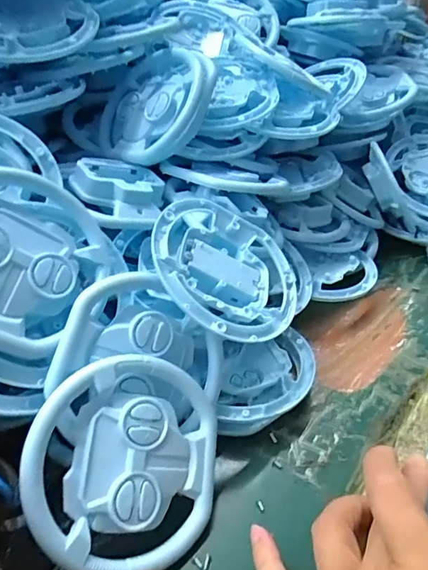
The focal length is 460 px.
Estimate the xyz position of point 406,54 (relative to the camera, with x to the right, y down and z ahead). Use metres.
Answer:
(0.258, -0.308, 0.595)

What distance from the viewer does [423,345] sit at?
1.201 feet

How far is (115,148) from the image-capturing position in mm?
362

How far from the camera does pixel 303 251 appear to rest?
1.367 feet

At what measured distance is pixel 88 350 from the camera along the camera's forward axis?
0.248 metres

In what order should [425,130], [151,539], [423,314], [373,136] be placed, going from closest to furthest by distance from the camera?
[151,539]
[423,314]
[373,136]
[425,130]

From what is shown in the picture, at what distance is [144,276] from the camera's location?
0.876 feet

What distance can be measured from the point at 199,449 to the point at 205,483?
0.058 ft

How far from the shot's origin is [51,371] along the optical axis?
0.791 feet

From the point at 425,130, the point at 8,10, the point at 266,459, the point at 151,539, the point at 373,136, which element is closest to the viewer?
the point at 151,539

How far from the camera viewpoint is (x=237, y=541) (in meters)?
0.244

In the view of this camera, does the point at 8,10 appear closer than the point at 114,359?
No

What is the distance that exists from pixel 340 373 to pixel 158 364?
0.154 m

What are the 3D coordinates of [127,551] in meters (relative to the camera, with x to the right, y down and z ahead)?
(-0.042, 0.129, 0.226)

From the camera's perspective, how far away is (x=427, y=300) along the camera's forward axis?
41.3 cm

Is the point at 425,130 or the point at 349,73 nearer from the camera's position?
the point at 349,73

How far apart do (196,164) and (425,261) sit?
0.263 m

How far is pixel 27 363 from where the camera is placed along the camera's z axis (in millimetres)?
240

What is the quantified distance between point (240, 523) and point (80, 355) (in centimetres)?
12.5

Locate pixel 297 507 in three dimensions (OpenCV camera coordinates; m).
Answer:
(0.047, 0.124, 0.258)

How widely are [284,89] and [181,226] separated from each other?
0.600 feet

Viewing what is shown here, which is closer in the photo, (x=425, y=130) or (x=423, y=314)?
(x=423, y=314)

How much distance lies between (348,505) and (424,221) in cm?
34.2
